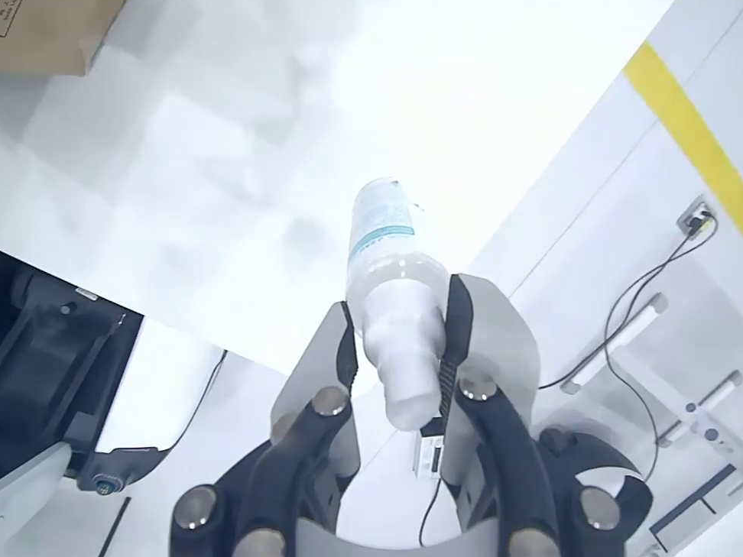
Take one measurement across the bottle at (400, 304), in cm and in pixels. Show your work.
Actual size ≈ 3.1 cm
Edges: (347, 301), (444, 307)
Apparent size = sqrt((444 - 347)^2 + (307 - 301)^2) = 97 px
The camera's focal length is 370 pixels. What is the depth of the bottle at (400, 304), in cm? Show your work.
Distance from the camera = focal length * actual size / apparent size = 370 * 3.1 / 97 = 11.8 cm
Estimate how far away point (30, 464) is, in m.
0.580
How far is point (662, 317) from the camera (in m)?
1.446
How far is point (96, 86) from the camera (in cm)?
28.4
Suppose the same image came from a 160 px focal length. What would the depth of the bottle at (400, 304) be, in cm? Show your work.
Distance from the camera = focal length * actual size / apparent size = 160 * 3.1 / 97 = 5.1 cm
